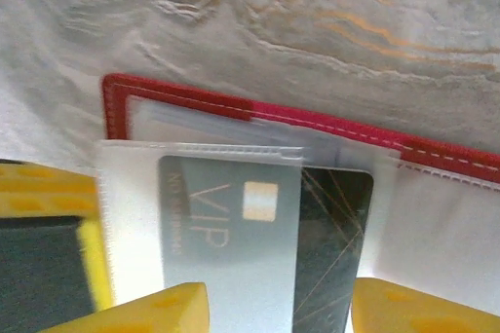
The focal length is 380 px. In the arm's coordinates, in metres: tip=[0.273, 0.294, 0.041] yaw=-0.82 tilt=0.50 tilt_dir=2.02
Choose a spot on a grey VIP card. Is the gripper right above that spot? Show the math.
Grey VIP card: at (230, 232)
Spot straight below the gripper: (304, 267)
Error right in the picture ≈ -0.020 m
Error up in the picture ≈ 0.009 m
Picture right, in the arm's axes = (cos(yaw), sin(yaw)) = (cos(-0.82), sin(-0.82)) = (0.682, -0.731)
Picture up, in the arm's axes = (-sin(yaw), cos(yaw)) = (0.731, 0.682)
Move = error right × picture right + error up × picture up = -0.020 × (0.682, -0.731) + 0.009 × (0.731, 0.682) = (-0.007, 0.021) m
Goal = tip + move = (0.273, 0.294) + (-0.007, 0.021) = (0.266, 0.315) m
Length of the move = √((-0.007)² + 0.021²) = 0.022 m
Lined up (within 0.02 m)? 0.022 ≥ 0.02, so no
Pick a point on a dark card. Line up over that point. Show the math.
Dark card: at (329, 232)
Spot straight below the gripper: (304, 267)
Error right in the picture ≈ 0.006 m
Error up in the picture ≈ 0.011 m
Picture right, in the arm's axes = (cos(yaw), sin(yaw)) = (cos(-0.82), sin(-0.82)) = (0.682, -0.731)
Picture up, in the arm's axes = (-sin(yaw), cos(yaw)) = (0.731, 0.682)
Move = error right × picture right + error up × picture up = 0.006 × (0.682, -0.731) + 0.011 × (0.731, 0.682) = (0.012, 0.003) m
Goal = tip + move = (0.273, 0.294) + (0.012, 0.003) = (0.285, 0.297) m
Length of the move = √(0.012² + 0.003²) = 0.012 m
Lined up before the move (within 0.02 m)? 0.012 < 0.02, so yes
